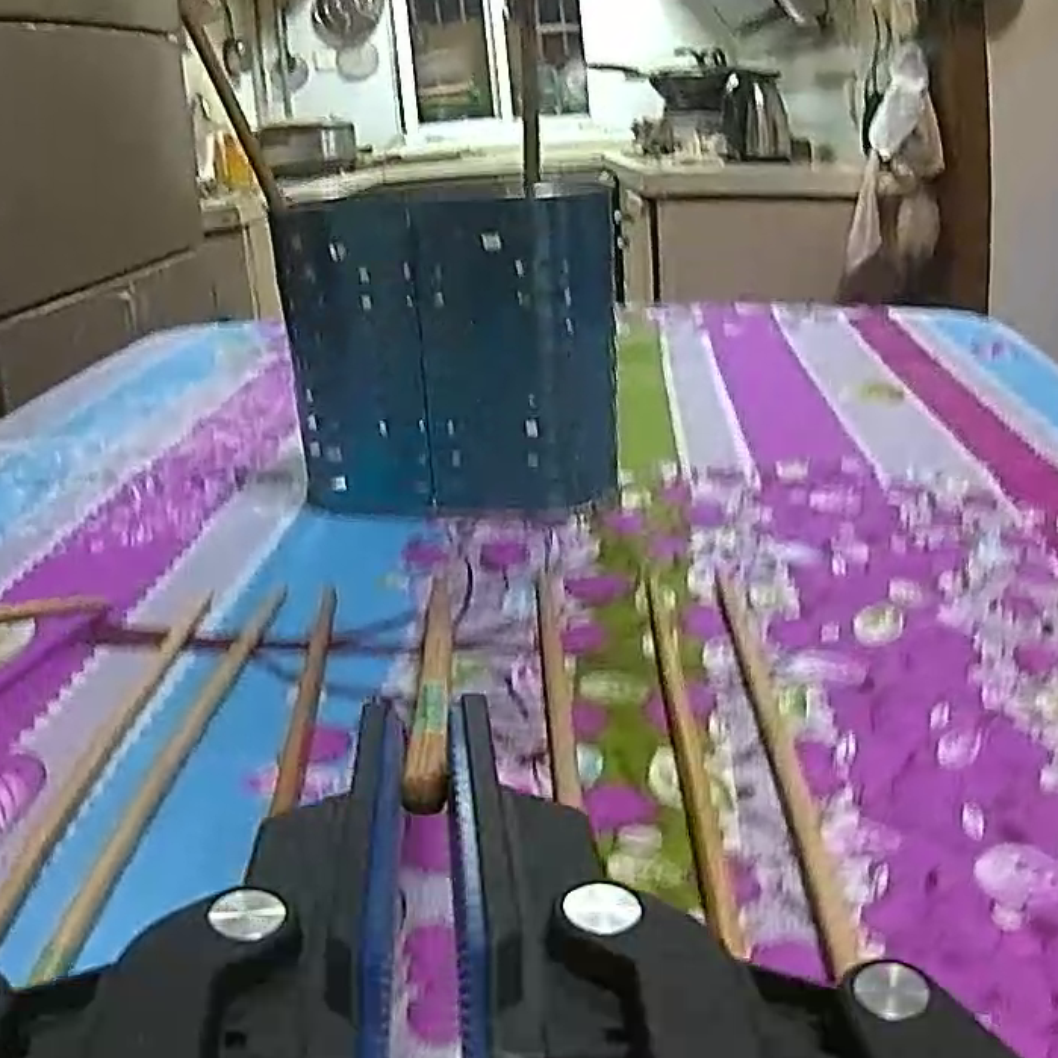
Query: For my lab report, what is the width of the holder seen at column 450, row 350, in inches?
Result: 5.6 in
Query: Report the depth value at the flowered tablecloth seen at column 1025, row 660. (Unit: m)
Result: 0.263 m
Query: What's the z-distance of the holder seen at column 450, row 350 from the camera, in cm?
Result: 38.3 cm
